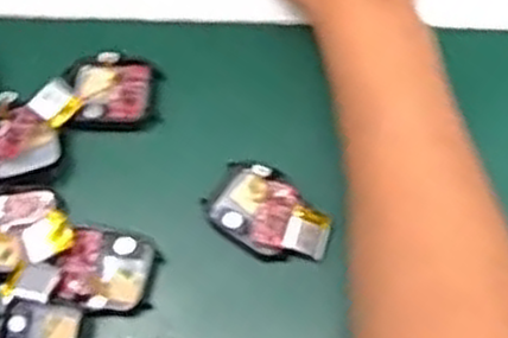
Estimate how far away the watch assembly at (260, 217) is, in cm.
43.8
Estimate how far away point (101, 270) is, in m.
0.421
